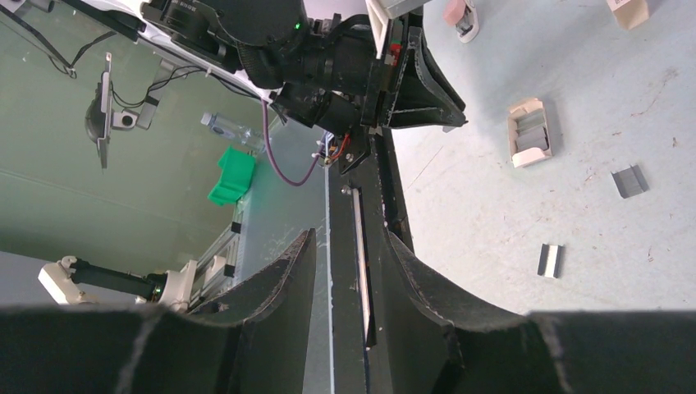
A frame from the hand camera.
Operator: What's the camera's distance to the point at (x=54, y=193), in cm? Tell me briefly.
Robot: The distance from the camera to the point at (x=54, y=193) is 148.3 centimetres.
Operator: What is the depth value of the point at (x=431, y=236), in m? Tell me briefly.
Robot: The depth of the point at (x=431, y=236) is 0.392 metres.
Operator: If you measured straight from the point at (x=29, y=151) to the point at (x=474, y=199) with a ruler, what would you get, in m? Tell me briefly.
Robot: The straight-line distance between the point at (x=29, y=151) and the point at (x=474, y=199) is 1.703 metres.
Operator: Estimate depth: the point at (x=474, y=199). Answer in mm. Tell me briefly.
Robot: The distance between the lens and the point at (x=474, y=199) is 363 millimetres.
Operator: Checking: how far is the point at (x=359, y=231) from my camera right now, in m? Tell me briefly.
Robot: The range from the camera to the point at (x=359, y=231) is 0.498 metres.
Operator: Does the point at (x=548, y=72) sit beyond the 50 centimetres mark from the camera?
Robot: No
